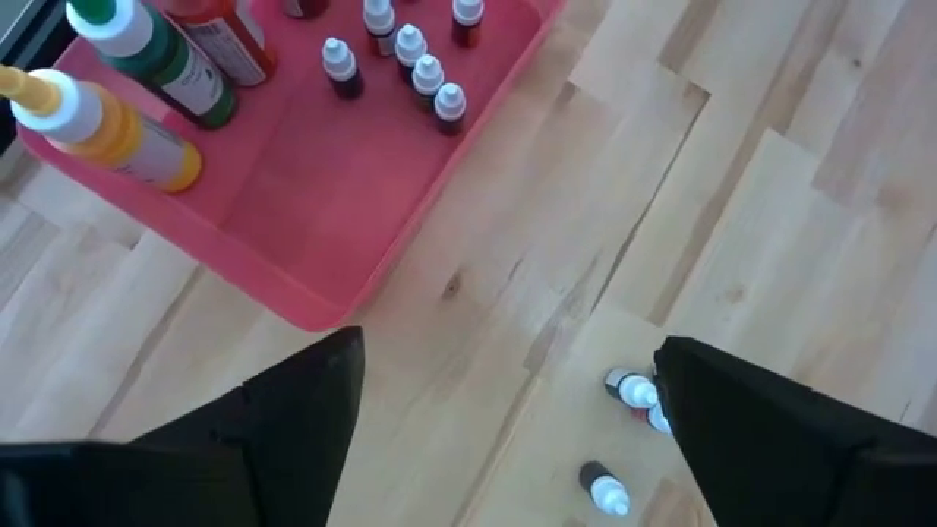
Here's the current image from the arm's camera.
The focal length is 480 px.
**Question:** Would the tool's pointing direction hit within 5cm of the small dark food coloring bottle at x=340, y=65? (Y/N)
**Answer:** N.

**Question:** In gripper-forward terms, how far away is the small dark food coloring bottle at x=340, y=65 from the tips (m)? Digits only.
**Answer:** 0.187

